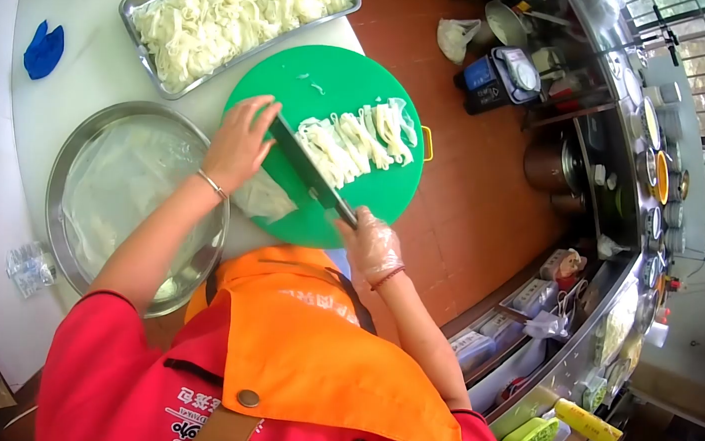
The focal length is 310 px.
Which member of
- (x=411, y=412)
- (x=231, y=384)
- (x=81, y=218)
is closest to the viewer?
(x=231, y=384)

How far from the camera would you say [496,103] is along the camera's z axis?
4.603 ft

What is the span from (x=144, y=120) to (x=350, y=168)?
0.440 m

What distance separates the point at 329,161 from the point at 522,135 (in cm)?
159.4

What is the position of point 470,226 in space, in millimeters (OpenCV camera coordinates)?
(666, 37, 1647)

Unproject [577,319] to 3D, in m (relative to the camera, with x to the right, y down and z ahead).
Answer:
(1.244, 0.534, 1.284)

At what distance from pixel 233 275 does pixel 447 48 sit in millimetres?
1713

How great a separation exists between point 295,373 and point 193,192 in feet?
0.976

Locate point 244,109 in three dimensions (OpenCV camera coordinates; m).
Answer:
(-0.154, -0.160, 0.402)

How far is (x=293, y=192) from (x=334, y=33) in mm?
377

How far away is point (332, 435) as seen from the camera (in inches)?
6.99

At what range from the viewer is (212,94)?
0.543m

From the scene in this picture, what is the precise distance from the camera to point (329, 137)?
1.864ft

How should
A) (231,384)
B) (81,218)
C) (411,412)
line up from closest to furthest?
(231,384) → (411,412) → (81,218)

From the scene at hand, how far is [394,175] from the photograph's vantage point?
2.028ft

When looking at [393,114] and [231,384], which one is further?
[393,114]

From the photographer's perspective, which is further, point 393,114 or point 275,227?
point 393,114

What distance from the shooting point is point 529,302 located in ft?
4.898

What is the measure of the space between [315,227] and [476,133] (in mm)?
1382

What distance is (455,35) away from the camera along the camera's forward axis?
1.478 m

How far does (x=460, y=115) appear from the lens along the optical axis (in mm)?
1551

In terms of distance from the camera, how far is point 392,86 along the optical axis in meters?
0.612
